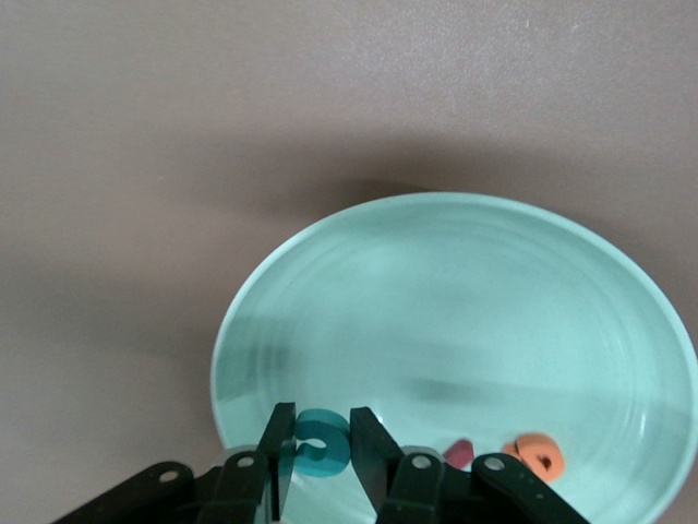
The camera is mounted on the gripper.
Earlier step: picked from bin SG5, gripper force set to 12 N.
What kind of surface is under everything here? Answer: Plain greyish-beige surface
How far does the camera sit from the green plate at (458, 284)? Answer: 17.7 centimeters or so.
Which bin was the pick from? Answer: Bin SG5
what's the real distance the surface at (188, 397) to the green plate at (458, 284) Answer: 15.7 centimeters
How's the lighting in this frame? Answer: Soft and a bit dim, with a blurry shadow beside the dish.
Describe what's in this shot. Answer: A black two-finger gripper holds a teal curled piece over a light turquoise dish that has a few orange and pink pieces in it, on a plain surface.
